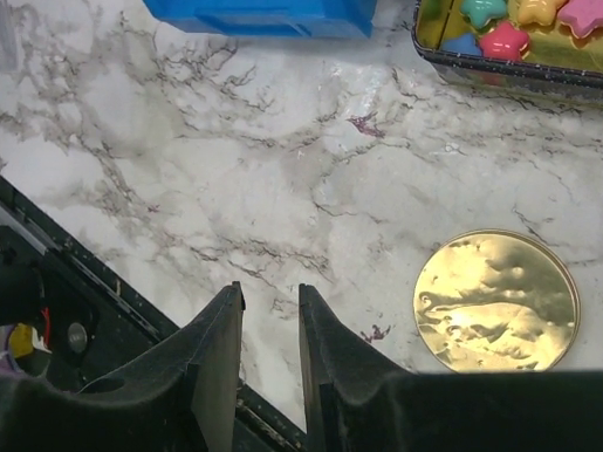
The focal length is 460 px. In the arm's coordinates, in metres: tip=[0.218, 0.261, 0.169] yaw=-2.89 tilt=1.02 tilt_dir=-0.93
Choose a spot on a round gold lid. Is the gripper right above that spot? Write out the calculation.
Round gold lid: at (495, 296)
Spot straight below the gripper: (415, 273)
Offset right in the picture ≈ 0.047 m
Offset up in the picture ≈ -0.012 m
Picture right, in the arm's axes = (cos(yaw), sin(yaw)) = (cos(-2.89), sin(-2.89)) = (-0.969, -0.249)
Picture up, in the arm's axes = (-sin(yaw), cos(yaw)) = (0.249, -0.969)
Move = offset right · picture right + offset up · picture up = 0.047 · (-0.969, -0.249) + (-0.012) · (0.249, -0.969) = (-0.049, 0.000) m
Goal = tip + move = (0.218, 0.261) + (-0.049, 0.000) = (0.169, 0.261) m
Length of the move = √((-0.049)² + 0.000²) = 0.049 m
Lined up (within 0.02 m)? 0.049 ≥ 0.02, so no
